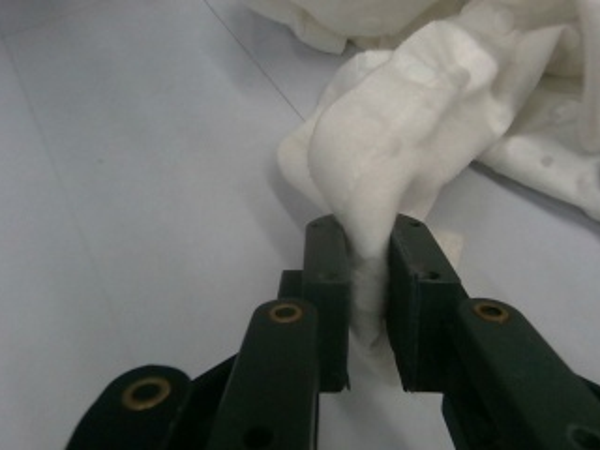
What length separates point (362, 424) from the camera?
111 millimetres

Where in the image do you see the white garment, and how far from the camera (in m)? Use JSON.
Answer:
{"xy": [417, 120], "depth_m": 0.094}

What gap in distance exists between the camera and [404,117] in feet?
0.308

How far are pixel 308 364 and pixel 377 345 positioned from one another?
4.5 cm

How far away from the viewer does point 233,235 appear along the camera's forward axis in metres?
0.142

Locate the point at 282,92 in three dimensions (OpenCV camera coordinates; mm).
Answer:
(-7, -55, 171)

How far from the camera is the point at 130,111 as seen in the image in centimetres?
17.2

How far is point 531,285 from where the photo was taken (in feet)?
0.409

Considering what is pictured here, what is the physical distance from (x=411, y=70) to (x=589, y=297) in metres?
0.090

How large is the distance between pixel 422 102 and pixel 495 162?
62 millimetres

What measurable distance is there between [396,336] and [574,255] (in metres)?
0.085

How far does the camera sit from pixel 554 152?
13.6cm

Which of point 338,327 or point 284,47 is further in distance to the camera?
point 284,47

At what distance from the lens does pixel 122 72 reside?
184mm

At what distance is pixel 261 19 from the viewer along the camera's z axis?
0.634 ft

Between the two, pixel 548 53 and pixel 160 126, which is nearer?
pixel 548 53

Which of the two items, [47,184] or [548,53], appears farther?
[47,184]

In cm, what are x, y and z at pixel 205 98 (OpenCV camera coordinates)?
(-3.9, -5.3, 17.3)
